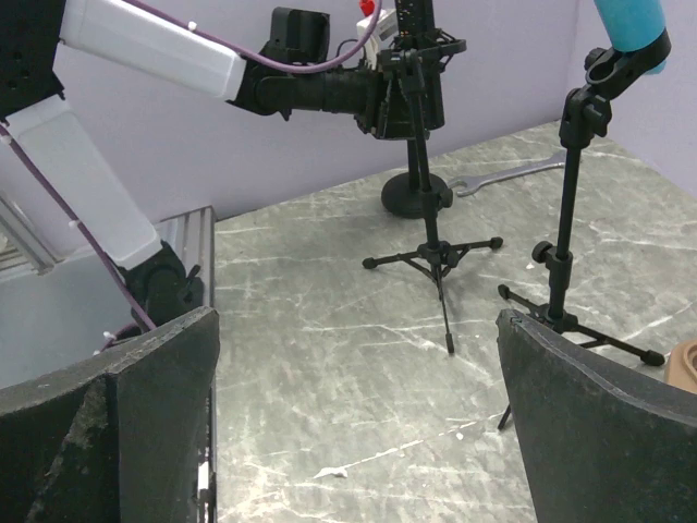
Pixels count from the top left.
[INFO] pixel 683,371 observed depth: 29.6 cm.
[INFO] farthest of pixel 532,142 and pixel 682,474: Pixel 532,142.
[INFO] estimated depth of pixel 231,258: 77.2 cm.
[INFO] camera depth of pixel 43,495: 7.4 cm.
